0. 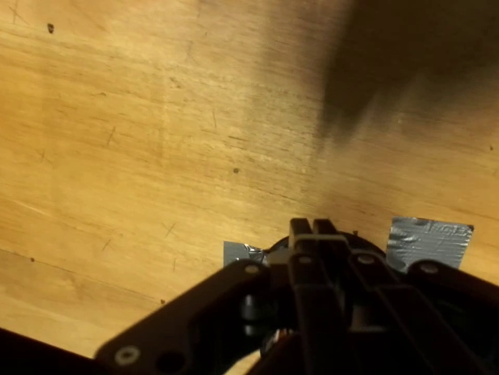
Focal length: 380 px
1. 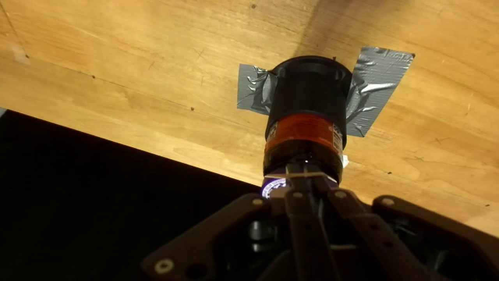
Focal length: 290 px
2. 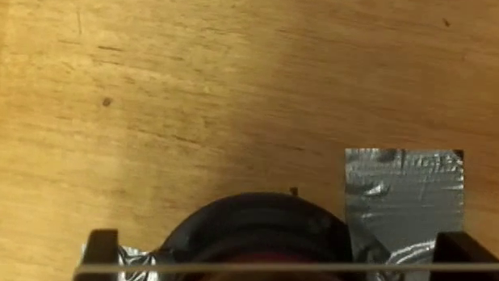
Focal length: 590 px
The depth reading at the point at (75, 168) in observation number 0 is 28.5 cm.
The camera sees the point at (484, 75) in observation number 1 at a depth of 26.8 cm.
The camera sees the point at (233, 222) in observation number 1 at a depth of 10.2 cm.
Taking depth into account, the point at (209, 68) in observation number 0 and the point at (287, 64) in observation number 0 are 4.5 cm apart.
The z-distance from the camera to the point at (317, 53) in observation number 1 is 28.3 cm.
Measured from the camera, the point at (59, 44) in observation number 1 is 33.9 cm away.
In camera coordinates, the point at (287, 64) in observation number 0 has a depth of 20.9 cm.
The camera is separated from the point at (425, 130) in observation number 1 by 33.8 cm.
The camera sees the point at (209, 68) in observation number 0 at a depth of 21.9 cm.
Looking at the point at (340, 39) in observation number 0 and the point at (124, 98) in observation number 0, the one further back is the point at (124, 98) in observation number 0.
